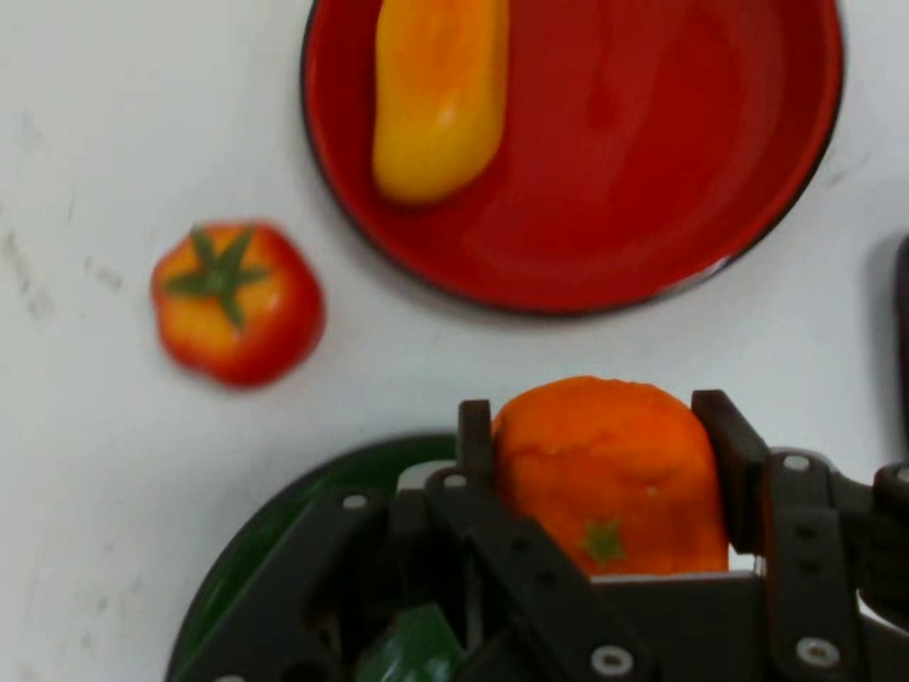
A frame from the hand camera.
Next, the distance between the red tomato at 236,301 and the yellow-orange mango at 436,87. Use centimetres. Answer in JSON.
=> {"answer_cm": 12.7}
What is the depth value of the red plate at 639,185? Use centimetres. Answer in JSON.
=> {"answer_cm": 39.7}
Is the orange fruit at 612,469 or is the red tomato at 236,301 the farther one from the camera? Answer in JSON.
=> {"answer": "red tomato"}
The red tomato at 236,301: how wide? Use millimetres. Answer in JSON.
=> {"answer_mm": 69}
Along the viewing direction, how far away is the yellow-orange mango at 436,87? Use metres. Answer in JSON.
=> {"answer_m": 0.375}
